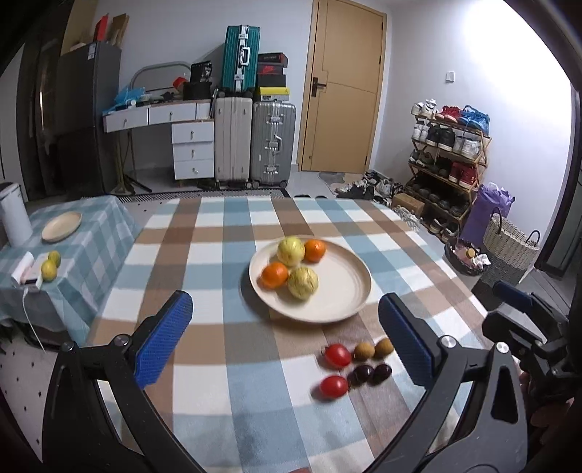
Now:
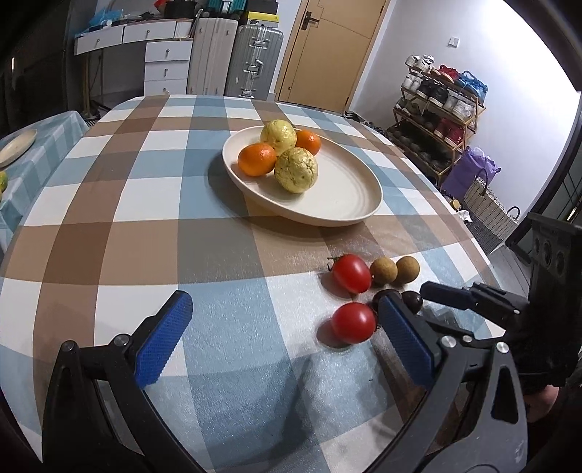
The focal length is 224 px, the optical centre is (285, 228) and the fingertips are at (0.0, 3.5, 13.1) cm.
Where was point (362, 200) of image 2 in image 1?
[358, 293]
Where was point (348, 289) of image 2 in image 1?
[334, 365]
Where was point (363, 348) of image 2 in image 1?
[343, 400]
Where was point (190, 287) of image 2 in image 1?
[233, 367]
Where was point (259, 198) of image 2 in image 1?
[276, 309]
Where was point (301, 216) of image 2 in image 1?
[305, 320]
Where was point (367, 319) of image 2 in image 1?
[342, 385]
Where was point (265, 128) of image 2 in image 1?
[280, 246]
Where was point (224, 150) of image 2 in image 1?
[250, 267]
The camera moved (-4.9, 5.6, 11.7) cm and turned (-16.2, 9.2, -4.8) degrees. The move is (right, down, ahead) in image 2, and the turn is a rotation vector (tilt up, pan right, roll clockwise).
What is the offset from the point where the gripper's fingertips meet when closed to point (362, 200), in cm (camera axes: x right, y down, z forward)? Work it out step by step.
Same point in image 1: (358, 293)
Lens distortion: small
Corrected for the turn = (358, 293) rotated by (16.2, -9.2, 4.8) degrees = (315, 231)
Shift in x = 315 - 362 = -47 px
Pixels from centre = 315 - 285 = 30 px
Depth = (focal length × move right - pixels from centre × move ahead) / shift = (224 × (-4.9) - 30 × 11.7) / (-47) = (-1097.6 - 351) / (-47) = -1448.6 / (-47) = 30.8 cm
Right of the camera ≈ 11.1 cm
Down from the camera ≈ -4.0 cm
From the fingertips = (right, down, depth) - fingertips = (11.1, -4.0, 30.8) - (0.0, 3.5, 13.1) = (11.1, -7.5, 17.7) cm
Between the fingers? no
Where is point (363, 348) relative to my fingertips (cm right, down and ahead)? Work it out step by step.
Same point in image 1: (343, 400)
Lens distortion: significant, but it mostly cancels in the depth
Corrected for the turn = (343, 400) rotated by (16.2, -9.2, 4.8) degrees = (290, 315)
Shift in x = 290 - 363 = -73 px
Pixels from centre = 290 - 285 = 5 px
Depth = (focal length × move right - pixels from centre × move ahead) / shift = (224 × (-4.9) - 5 × 11.7) / (-73) = (-1097.6 - 58.5) / (-73) = -1156.1 / (-73) = 15.8 cm
Right of the camera ≈ 6.5 cm
Down from the camera ≈ 10.0 cm
From the fingertips = (right, down, depth) - fingertips = (6.5, 10.0, 15.8) - (0.0, 3.5, 13.1) = (6.5, 6.5, 2.7) cm
Between the fingers? no
